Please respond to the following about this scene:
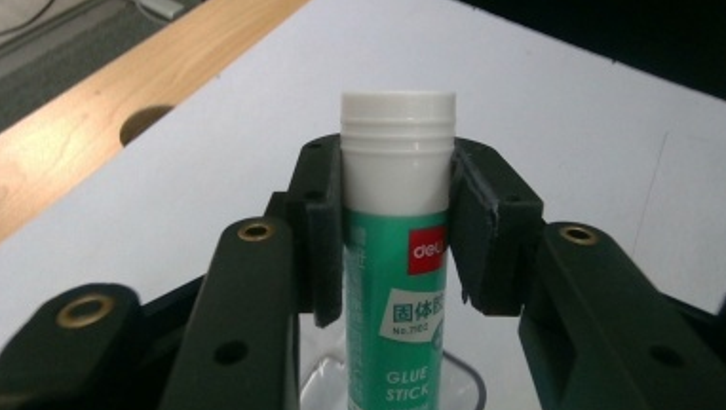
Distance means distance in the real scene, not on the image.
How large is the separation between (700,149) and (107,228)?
15.27 inches

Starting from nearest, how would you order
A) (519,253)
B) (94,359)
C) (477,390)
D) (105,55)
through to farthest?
(94,359) < (519,253) < (477,390) < (105,55)

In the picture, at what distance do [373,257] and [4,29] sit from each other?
1740 mm

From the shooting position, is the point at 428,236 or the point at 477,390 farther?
the point at 477,390

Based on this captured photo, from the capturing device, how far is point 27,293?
209mm

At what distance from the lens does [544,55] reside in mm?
336

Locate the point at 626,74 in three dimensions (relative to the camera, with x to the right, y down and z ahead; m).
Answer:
(0.210, -0.104, 0.327)

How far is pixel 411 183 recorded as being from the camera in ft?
0.33

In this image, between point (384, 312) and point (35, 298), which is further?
point (35, 298)

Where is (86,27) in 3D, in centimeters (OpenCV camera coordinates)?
(-89.1, -57.3, 133.6)

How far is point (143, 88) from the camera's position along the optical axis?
1.061 feet

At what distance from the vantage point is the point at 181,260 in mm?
223

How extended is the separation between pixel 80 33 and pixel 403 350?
5.346 feet

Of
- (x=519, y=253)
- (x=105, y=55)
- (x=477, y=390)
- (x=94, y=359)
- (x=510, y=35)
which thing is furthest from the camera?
(x=105, y=55)

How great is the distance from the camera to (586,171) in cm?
27.0

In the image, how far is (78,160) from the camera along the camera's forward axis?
0.28m

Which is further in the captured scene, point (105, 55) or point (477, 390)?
point (105, 55)

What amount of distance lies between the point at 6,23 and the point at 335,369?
1.71 m

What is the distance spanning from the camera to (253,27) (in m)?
0.37

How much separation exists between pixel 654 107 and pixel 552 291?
314mm

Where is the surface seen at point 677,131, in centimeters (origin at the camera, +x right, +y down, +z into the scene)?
(22.7, -5.3, 29.4)

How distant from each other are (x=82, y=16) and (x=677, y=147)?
168.0cm

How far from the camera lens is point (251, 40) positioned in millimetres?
363
